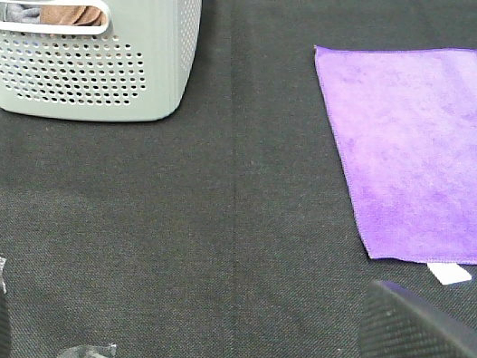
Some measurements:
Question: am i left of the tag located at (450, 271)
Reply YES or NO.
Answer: YES

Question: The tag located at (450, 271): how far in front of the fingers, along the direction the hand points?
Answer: Approximately 22.1 centimetres

